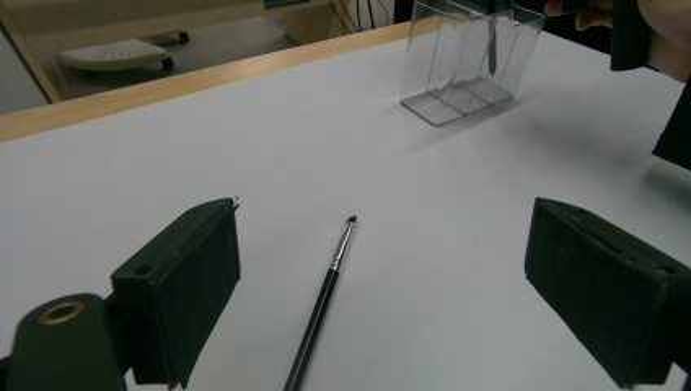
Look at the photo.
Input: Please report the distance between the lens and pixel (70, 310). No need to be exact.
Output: 62 mm.
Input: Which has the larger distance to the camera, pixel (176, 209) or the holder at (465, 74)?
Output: The holder at (465, 74).
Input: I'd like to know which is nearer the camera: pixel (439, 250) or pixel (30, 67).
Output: Pixel (439, 250).
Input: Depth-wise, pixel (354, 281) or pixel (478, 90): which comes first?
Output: Pixel (354, 281).
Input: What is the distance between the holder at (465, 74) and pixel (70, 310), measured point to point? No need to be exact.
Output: 326 mm.
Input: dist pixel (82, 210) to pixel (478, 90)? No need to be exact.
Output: 352 mm.
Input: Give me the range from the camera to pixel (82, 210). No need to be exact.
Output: 253 mm.
